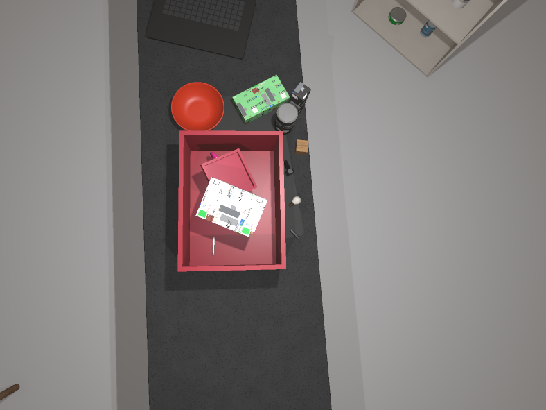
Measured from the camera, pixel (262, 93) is 1.33 m away.
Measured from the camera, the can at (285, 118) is 1.24 m away.
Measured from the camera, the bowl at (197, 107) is 1.34 m away.
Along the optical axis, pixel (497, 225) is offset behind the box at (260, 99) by 0.69 m.
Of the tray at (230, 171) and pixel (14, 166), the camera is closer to the tray at (230, 171).
